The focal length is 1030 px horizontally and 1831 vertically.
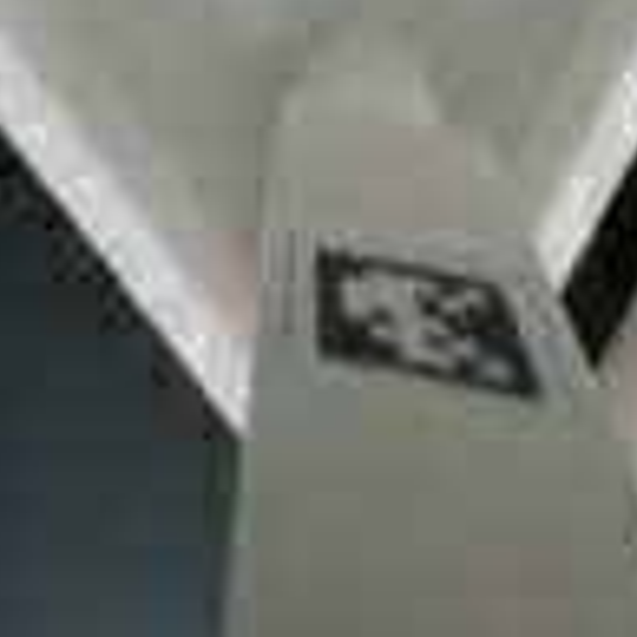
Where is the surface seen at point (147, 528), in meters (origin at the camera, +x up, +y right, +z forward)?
(-0.022, -0.032, 0.198)

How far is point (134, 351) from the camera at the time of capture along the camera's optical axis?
191 millimetres

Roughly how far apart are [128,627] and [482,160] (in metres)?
0.094

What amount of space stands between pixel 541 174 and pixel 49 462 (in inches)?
3.71

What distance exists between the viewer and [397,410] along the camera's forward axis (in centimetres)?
9.2

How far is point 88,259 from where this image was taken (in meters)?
0.188

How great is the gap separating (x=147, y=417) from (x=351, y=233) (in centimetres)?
8.4

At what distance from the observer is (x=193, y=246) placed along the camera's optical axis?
0.554 feet

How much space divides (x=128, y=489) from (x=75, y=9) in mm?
52

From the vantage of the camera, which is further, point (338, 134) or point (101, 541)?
point (101, 541)

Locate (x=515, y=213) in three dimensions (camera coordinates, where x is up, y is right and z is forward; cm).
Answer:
(0.8, 2.5, 13.2)

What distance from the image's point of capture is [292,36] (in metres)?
0.179

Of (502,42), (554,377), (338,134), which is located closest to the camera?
(554,377)

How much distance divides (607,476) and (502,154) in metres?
0.099

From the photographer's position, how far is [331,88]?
17.3 cm

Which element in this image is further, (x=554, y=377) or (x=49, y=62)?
(x=49, y=62)

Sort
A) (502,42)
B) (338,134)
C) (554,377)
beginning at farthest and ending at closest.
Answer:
(502,42) > (338,134) > (554,377)

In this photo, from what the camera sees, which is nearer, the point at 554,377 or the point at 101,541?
the point at 554,377

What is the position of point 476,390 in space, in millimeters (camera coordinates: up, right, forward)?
(-4, 15, 95)

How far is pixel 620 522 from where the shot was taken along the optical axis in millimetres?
82

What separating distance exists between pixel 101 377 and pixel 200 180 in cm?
2.9

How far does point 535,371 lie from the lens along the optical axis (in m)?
0.099

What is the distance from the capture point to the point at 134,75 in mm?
178
